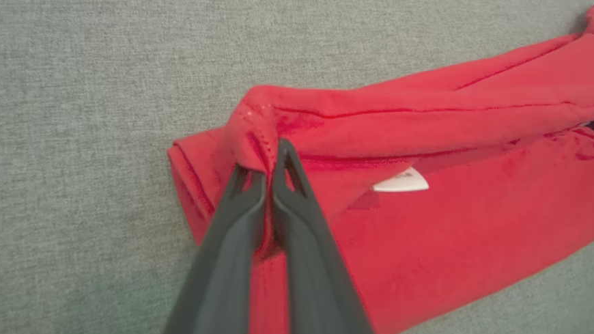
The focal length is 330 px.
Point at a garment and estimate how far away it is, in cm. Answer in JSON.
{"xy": [542, 144], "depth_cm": 21.1}
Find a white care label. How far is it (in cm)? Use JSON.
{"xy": [409, 182], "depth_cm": 17.2}
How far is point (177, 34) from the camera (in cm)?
15.7
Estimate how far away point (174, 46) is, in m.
0.155
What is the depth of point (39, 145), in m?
0.127
